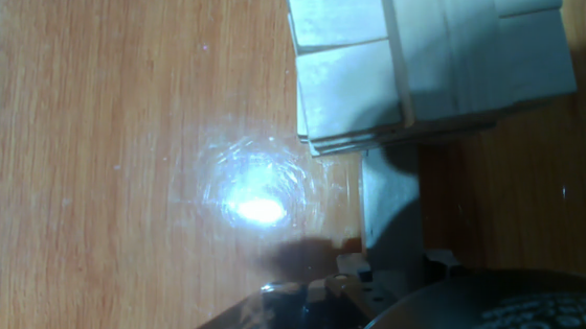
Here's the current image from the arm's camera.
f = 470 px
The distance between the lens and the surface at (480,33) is 122 mm.
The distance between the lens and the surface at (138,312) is 250 mm.
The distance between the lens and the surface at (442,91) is 121 mm.
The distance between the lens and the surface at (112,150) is 253 mm.
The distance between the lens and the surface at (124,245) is 252 mm.
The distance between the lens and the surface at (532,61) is 130 mm.
